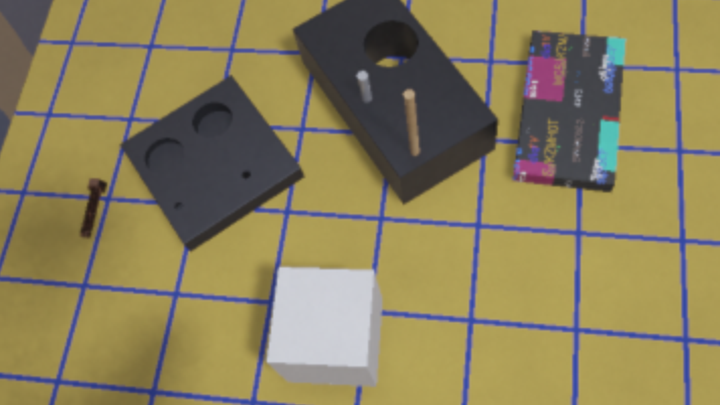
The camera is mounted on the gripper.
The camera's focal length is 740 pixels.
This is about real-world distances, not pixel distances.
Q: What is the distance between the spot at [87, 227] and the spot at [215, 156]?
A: 0.076 meters.
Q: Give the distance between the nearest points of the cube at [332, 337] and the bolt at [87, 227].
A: 0.116 meters.
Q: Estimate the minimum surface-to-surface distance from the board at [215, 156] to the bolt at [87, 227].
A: 0.017 meters.
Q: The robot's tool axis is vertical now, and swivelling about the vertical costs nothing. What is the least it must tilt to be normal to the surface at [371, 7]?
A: 0°.
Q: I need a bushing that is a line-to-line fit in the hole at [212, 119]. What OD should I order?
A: 0.022 meters.
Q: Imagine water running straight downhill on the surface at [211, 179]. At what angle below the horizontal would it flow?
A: 0°.
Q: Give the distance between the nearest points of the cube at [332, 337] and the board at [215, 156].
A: 0.054 meters.
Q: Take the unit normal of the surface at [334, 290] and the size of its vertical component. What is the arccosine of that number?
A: 0°.
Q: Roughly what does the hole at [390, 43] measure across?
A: 0.029 meters.
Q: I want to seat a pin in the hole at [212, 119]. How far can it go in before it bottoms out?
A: 0.009 meters.
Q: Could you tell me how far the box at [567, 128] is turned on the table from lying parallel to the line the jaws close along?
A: 80°.
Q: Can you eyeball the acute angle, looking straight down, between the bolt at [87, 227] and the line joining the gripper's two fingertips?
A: 86°.
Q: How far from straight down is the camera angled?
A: 26°.
